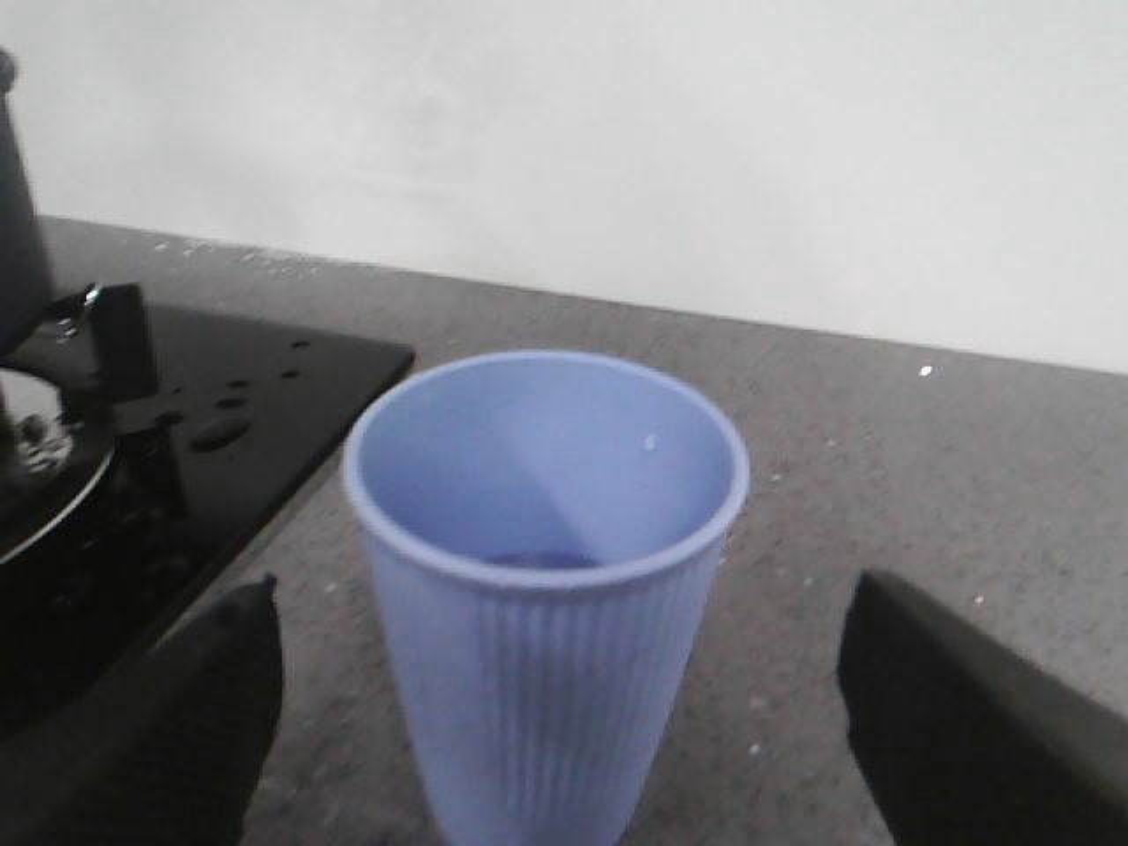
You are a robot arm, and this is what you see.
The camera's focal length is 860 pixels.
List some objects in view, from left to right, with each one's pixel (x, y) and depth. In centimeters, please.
- black stove: [157, 492]; 31.9 cm
- blue plastic cup: [545, 531]; 22.3 cm

